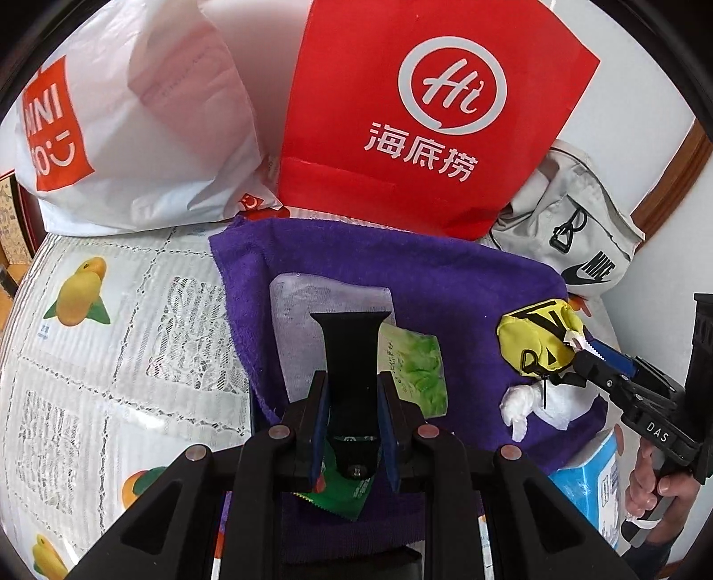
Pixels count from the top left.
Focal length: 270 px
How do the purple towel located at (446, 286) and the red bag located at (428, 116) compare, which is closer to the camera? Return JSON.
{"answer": "red bag"}

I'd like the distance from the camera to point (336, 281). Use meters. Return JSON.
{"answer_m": 0.196}

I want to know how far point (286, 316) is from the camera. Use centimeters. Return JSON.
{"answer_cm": 16.3}

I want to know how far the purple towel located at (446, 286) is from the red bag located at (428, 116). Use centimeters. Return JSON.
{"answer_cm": 14.8}

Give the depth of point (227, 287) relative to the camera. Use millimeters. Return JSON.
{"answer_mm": 152}

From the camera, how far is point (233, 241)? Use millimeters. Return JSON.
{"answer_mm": 158}

